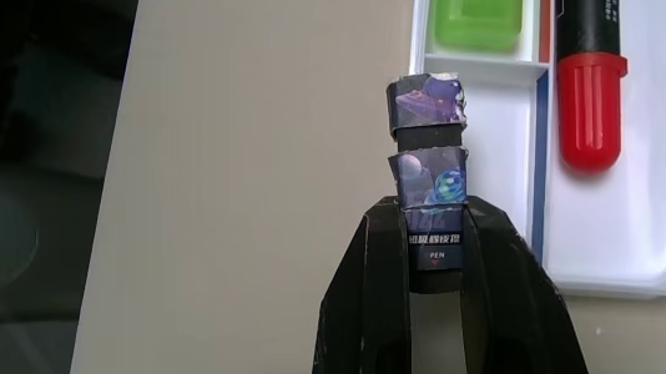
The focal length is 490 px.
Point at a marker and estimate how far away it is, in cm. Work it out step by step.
Location: (591, 66)
Opposite edges: (556, 29), (618, 28)
Size in pixels = √((618 − 556)² + (29 − 28)²) = 62 px
Physical size ≈ 1.7 cm
Depth = focal length × physical size ÷ size in pixels = 490 × 1.7 ÷ 62 = 13.4 cm
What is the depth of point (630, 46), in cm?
14.8
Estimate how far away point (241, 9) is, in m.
0.155
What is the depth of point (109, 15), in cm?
83.8
